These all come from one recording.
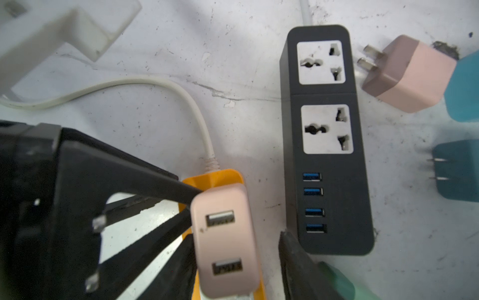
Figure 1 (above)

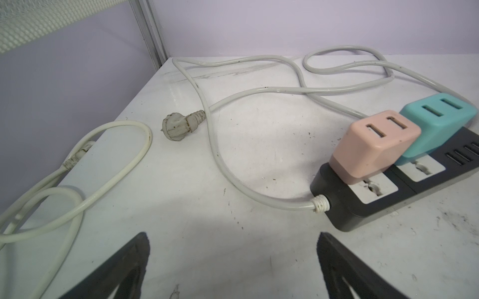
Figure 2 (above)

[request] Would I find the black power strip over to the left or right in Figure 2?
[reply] Right.
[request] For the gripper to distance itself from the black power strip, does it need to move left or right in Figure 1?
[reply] Left.
